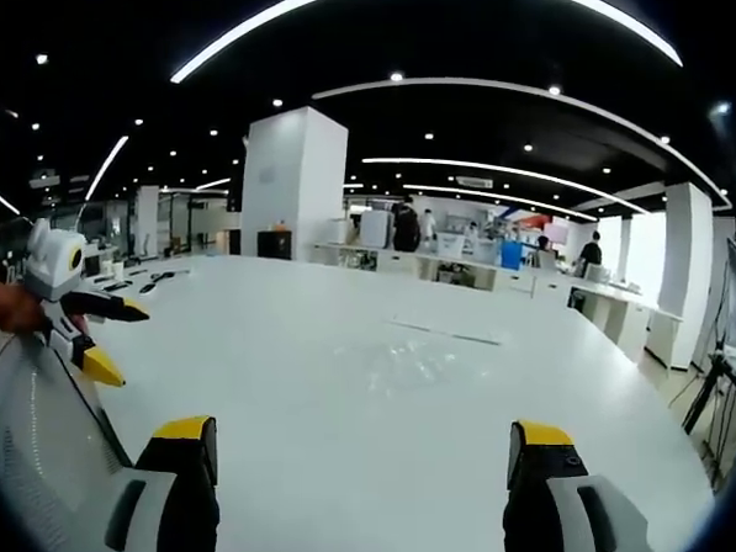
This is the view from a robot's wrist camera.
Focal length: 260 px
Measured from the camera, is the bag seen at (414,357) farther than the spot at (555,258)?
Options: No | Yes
No
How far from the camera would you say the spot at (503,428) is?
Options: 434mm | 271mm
271mm
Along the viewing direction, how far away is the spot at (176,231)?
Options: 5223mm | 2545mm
5223mm
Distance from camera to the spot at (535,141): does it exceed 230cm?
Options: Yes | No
Yes
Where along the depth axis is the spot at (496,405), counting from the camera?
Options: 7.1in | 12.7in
12.7in
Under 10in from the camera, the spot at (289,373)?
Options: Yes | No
No
